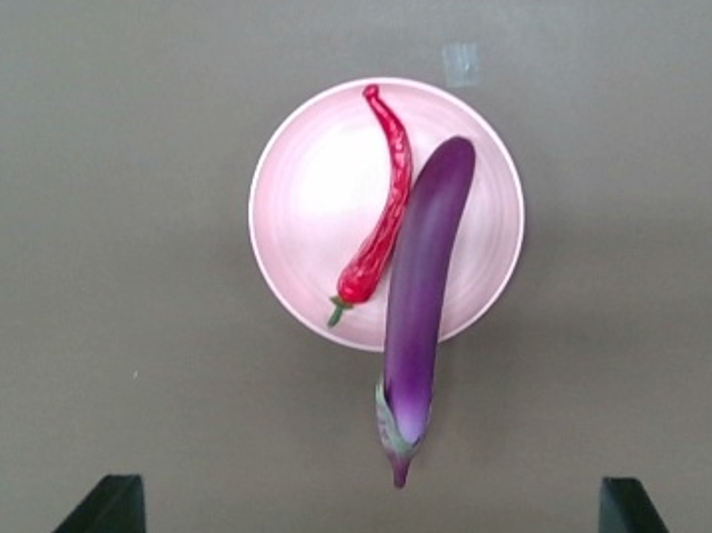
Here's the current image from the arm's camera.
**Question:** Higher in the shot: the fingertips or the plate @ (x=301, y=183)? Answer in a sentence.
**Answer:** The plate @ (x=301, y=183) is higher in the shot.

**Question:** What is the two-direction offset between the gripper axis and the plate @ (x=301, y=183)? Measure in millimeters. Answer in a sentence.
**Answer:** Aligning the claw with the plate @ (x=301, y=183) in the tool frame takes 81 mm left and 41 mm up.

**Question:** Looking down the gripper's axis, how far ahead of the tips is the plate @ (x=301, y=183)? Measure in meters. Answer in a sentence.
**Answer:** The gripper's remaining advance to be level with the plate @ (x=301, y=183) is 0.409 m.

